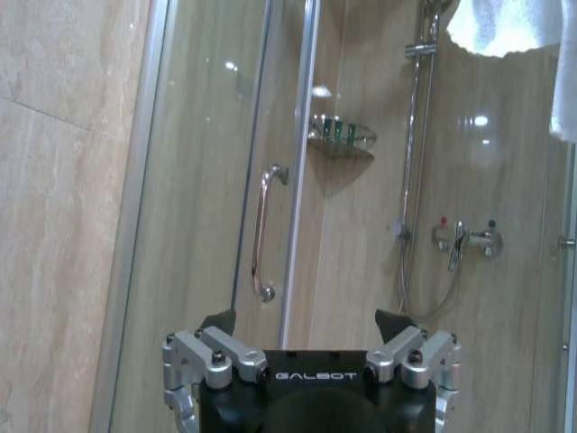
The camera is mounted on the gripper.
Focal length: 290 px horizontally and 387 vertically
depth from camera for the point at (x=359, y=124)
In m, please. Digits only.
1.286
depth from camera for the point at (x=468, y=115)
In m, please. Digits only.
1.028
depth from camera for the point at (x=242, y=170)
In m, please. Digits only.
0.484
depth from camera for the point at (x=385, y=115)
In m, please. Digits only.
1.220
